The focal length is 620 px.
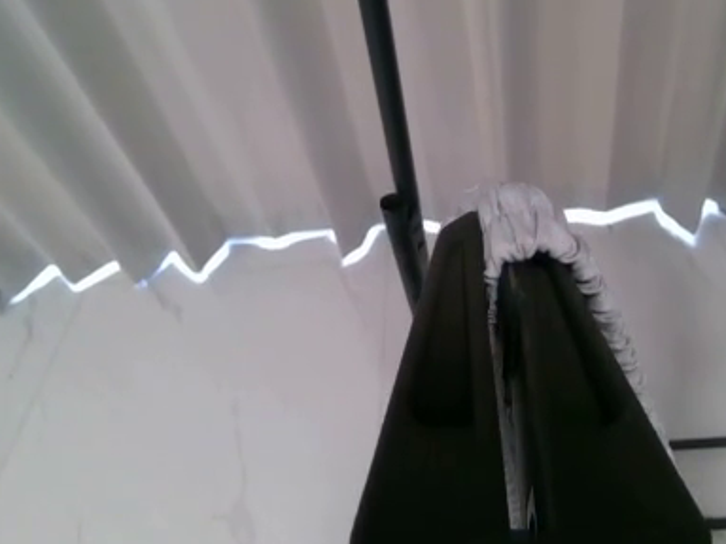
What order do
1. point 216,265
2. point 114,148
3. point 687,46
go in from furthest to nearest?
1. point 216,265
2. point 114,148
3. point 687,46

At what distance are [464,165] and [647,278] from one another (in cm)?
49.7

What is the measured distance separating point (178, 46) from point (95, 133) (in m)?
0.281

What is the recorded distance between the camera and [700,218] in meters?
1.378

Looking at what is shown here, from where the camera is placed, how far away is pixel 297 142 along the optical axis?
1349 mm

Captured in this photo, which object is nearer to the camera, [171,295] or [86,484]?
[86,484]

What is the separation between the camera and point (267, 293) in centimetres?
154.9

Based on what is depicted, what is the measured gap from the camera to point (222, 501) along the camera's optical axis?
123.6cm

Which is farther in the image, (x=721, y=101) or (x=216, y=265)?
(x=216, y=265)

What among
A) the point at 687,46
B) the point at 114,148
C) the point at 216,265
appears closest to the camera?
the point at 687,46

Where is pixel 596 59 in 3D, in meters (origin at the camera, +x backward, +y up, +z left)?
(-1.172, 0.428, -0.469)

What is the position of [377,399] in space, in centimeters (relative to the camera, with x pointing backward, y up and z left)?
(-128.8, -26.4, -3.3)

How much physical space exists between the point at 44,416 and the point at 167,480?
0.374 metres

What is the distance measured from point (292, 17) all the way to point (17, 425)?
108.0cm

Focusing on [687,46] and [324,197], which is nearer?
[687,46]

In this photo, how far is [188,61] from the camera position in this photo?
127.0cm

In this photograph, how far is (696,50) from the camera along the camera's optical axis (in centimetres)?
112.1

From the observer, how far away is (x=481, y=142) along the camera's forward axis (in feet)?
4.463

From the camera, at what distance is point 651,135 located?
1.308 metres

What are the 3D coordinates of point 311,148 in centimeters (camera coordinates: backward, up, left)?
(-132.4, 26.5, 10.7)

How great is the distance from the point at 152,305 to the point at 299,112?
666 mm

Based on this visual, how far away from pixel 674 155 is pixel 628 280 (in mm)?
304

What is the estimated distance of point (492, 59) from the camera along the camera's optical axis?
1.176 metres
